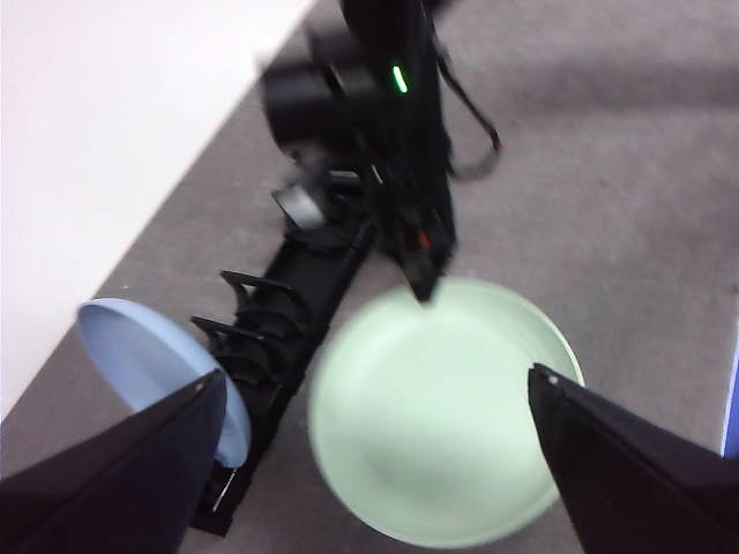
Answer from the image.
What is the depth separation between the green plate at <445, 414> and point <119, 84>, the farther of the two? 35.9 cm.
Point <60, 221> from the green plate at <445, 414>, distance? Somewhere around 60.9 cm.
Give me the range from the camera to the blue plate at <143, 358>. Somewhere near 50.8 cm.
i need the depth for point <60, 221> The depth is 71.7 cm.
